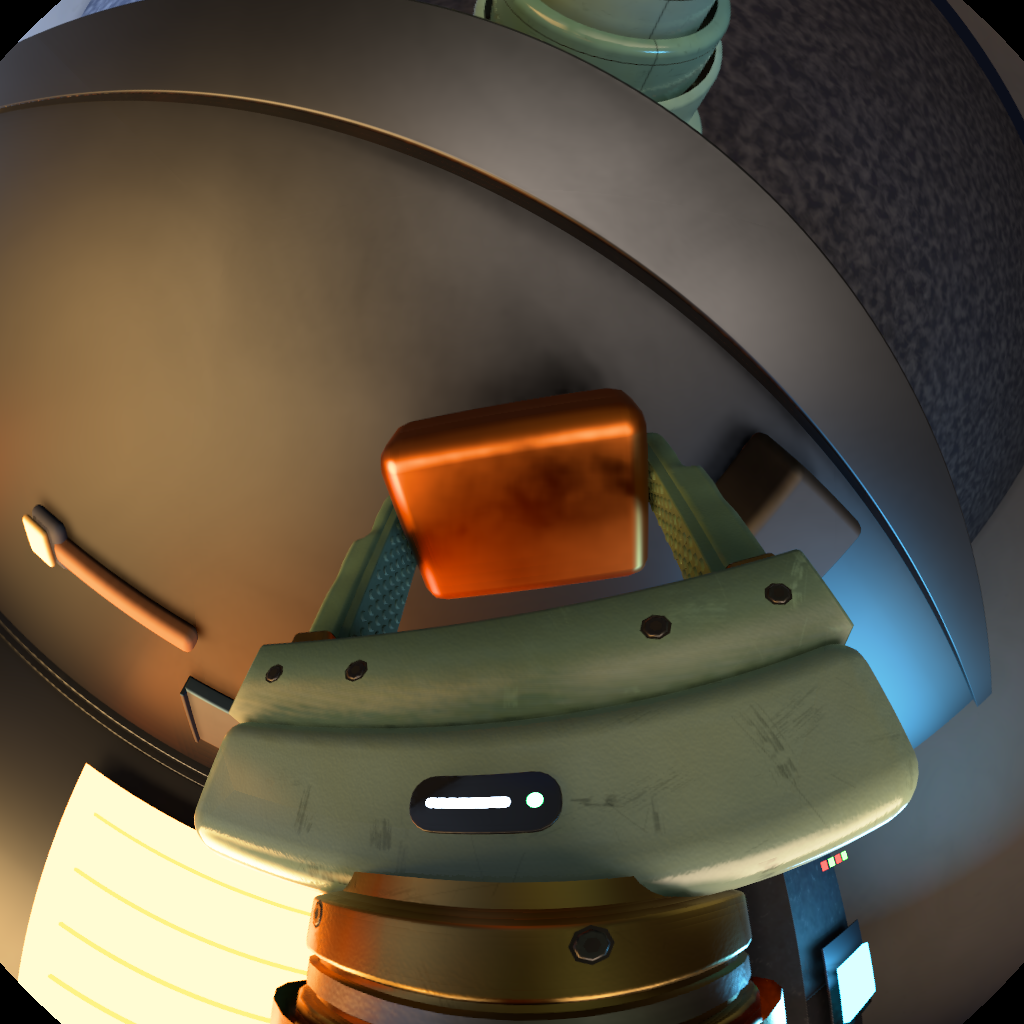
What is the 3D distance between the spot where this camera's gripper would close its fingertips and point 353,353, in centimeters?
9.7

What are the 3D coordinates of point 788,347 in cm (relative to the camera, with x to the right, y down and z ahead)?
(11.0, -6.5, 12.9)

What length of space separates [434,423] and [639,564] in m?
0.08

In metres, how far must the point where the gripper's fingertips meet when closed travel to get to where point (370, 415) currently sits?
0.08

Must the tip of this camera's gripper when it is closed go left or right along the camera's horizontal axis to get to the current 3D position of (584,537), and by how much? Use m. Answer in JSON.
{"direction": "right", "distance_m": 0.018}

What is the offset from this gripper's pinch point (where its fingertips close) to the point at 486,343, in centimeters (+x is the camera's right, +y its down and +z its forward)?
(-1.5, -6.1, 1.1)

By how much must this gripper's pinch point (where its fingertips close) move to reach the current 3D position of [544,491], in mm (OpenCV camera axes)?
(5, 4, -33)

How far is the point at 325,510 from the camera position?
0.688 ft

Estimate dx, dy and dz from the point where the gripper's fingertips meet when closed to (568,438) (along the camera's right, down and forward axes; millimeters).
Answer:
(11, -10, -42)

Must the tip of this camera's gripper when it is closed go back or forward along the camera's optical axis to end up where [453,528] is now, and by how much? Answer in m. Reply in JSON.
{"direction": "back", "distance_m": 0.025}

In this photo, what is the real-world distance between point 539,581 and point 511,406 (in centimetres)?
5.9

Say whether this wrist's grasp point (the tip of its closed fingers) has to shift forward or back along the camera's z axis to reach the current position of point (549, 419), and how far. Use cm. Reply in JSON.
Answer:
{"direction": "back", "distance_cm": 4.1}

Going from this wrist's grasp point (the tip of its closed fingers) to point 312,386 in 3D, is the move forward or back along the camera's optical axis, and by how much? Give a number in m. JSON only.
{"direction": "forward", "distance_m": 0.020}

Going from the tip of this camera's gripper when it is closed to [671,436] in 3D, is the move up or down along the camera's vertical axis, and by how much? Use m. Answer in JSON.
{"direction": "up", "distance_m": 0.026}

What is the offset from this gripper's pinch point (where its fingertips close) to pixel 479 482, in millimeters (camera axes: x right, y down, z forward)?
(-14, 2, -34)

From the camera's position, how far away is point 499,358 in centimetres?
16.7

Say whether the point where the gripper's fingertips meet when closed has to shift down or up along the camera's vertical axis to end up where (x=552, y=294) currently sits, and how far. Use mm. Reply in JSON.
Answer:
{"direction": "up", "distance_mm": 79}

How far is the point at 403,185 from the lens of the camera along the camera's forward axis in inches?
4.90

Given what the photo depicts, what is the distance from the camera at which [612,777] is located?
0.04 m

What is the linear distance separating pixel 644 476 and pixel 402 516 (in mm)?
75
